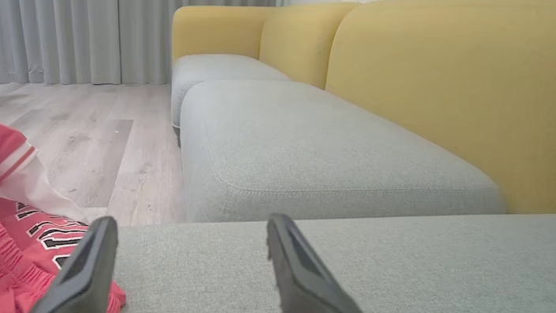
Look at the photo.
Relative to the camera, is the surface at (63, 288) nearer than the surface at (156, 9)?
yes
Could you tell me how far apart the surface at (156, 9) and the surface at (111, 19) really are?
1.4 ft
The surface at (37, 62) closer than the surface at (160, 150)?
no
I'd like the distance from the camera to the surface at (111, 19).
11.3 ft
